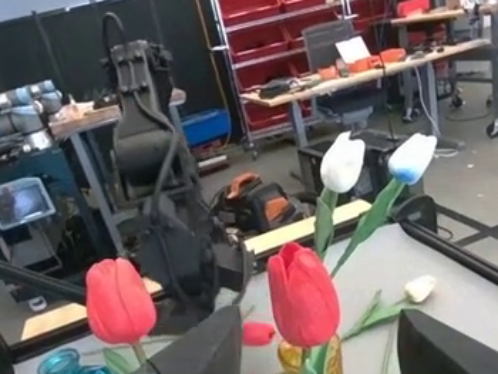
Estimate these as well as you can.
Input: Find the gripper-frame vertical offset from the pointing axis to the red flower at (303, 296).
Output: In the gripper frame, the vertical correction needed to align with the red flower at (303, 296) is 1.2 inches down.
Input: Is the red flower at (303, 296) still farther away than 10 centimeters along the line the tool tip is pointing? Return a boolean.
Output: false
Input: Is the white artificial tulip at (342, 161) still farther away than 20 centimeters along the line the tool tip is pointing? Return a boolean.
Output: true
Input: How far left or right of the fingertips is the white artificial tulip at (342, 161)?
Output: Lining my fingers up with the white artificial tulip at (342, 161) takes a sideways move of 1.5 inches to the right.
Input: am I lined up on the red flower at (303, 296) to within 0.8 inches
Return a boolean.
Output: false
